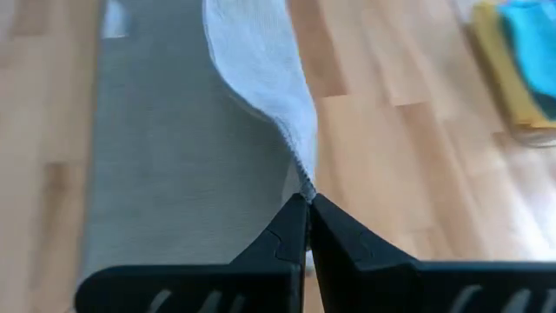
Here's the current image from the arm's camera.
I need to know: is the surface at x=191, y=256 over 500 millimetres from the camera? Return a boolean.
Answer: false
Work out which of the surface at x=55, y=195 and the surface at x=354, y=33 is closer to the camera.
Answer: the surface at x=55, y=195
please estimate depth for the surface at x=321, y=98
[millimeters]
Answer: 271 millimetres
